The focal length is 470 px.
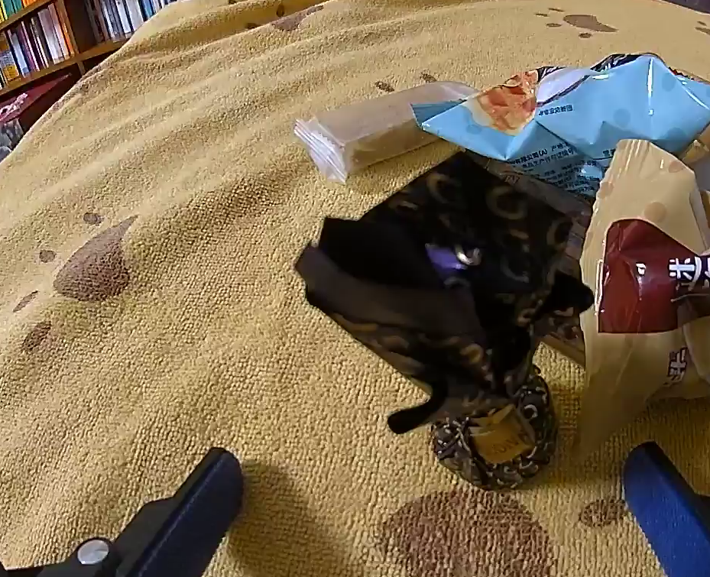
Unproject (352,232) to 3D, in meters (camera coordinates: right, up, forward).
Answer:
(0.000, 0.008, 0.066)

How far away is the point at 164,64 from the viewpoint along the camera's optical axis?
275 mm

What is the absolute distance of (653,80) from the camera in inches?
3.77

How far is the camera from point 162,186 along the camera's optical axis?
189mm

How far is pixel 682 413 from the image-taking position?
0.102 m

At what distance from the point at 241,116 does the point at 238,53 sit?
9.3cm

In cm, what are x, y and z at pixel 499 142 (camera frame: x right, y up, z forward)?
(4.5, 4.7, 14.0)

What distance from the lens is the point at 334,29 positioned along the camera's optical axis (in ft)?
0.923

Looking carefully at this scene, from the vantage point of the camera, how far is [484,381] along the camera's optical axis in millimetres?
67

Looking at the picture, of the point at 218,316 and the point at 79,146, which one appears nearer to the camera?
the point at 218,316

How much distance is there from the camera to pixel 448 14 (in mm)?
297

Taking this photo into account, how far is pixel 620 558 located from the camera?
3.30 inches

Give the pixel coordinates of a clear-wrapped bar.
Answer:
[368,134]

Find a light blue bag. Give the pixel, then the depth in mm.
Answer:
(581, 117), 114 mm

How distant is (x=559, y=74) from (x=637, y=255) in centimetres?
7.6

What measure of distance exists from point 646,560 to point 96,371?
165mm

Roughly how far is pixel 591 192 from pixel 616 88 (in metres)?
0.039

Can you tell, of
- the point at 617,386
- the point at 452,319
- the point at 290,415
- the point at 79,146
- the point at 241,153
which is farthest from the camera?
the point at 79,146

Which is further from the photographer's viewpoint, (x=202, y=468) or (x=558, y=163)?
(x=558, y=163)

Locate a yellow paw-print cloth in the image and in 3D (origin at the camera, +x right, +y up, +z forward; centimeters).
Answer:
[207,239], at (-5.5, 1.8, 16.7)

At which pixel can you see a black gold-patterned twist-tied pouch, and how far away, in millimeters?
(459, 301), 62 millimeters
